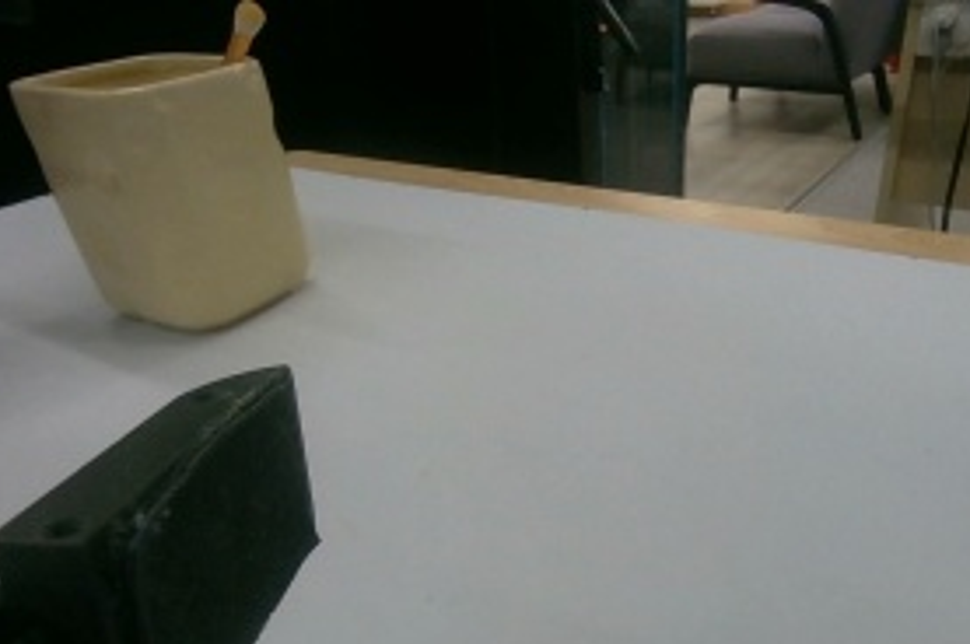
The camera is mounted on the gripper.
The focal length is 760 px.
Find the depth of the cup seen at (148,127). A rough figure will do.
Roughly 309 millimetres.
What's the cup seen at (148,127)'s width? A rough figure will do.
Roughly 101 millimetres.
